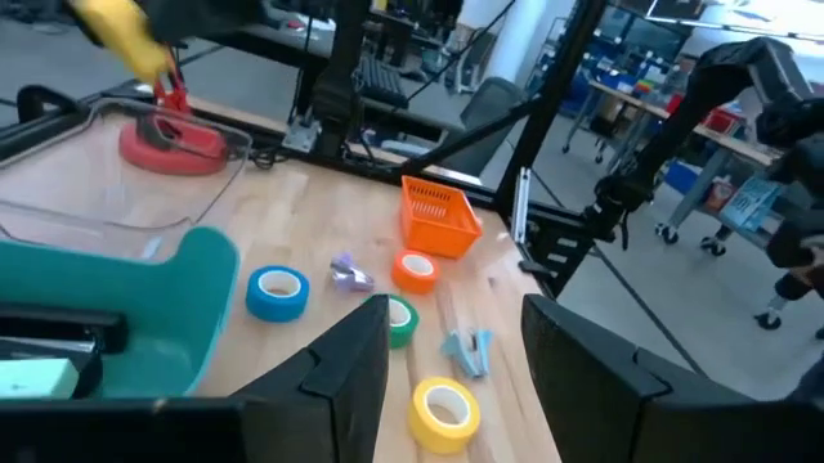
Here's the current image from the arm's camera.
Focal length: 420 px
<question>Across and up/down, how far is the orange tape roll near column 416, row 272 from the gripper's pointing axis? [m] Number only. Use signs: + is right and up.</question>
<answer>-0.010, -0.170</answer>
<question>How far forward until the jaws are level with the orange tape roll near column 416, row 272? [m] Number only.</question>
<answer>0.388</answer>
